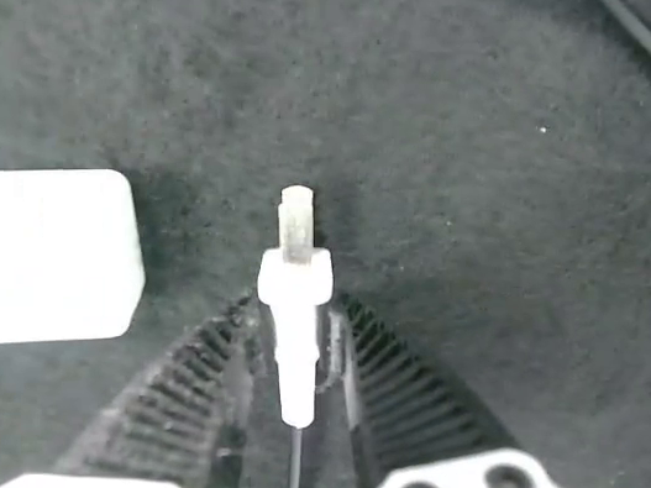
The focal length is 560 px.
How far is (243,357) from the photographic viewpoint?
0.350 feet

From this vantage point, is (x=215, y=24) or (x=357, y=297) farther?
(x=357, y=297)

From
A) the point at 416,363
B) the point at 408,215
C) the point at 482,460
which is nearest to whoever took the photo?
the point at 482,460

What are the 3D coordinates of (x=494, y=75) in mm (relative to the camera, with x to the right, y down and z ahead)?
(35, -34, 114)

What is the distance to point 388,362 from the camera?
0.10 metres

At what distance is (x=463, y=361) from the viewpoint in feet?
0.45

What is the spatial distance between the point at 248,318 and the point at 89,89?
0.184ft

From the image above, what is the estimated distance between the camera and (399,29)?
11.0cm

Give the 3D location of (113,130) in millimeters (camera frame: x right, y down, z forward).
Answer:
(-44, -23, 116)

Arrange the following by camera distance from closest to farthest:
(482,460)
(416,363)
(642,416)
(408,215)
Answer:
(482,460), (416,363), (408,215), (642,416)

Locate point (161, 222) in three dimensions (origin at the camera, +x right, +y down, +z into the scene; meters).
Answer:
(-0.036, -0.005, 0.123)

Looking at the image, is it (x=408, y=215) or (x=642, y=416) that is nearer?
(x=408, y=215)

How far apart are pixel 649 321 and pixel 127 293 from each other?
121 mm

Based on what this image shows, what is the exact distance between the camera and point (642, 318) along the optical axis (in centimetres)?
13.5

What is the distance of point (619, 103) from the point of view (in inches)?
4.58

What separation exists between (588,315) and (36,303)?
0.12 meters

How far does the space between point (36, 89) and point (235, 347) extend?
2.56 inches

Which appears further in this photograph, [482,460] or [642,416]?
[642,416]

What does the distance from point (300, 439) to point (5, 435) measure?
2.89 inches

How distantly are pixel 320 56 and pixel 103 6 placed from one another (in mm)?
42

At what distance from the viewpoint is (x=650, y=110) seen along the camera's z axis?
0.12 m

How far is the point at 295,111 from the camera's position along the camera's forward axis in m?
0.12

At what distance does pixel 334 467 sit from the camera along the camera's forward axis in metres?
0.15
